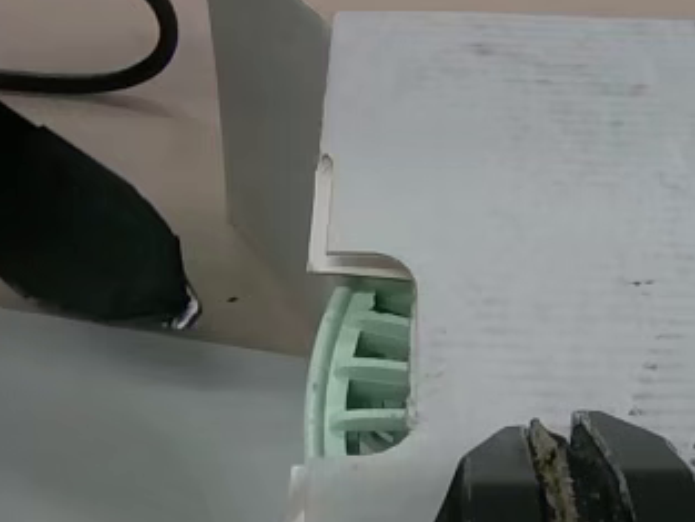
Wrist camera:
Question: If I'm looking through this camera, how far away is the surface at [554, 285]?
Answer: It's 11.7 cm away.

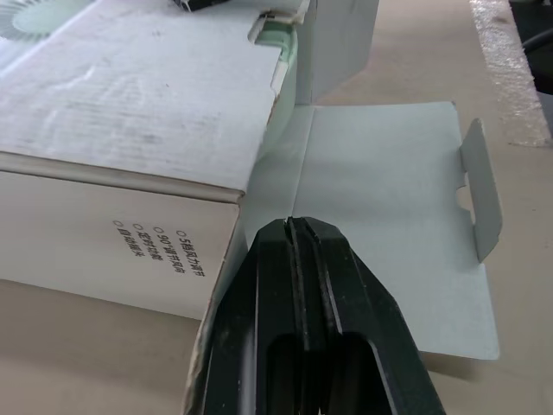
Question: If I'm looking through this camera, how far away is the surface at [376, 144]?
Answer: It's 18.7 cm away.

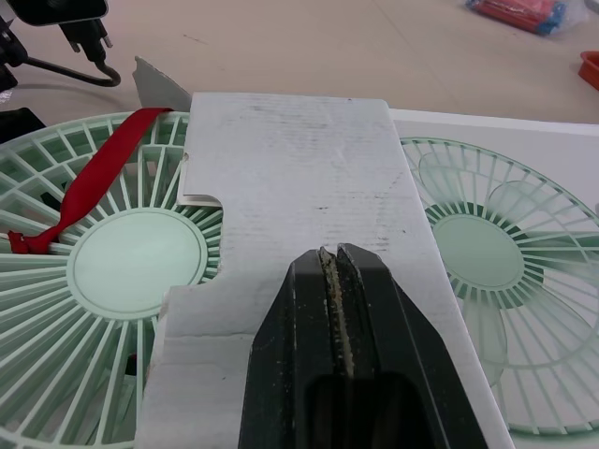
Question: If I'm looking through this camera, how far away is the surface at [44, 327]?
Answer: It's 9.2 cm away.

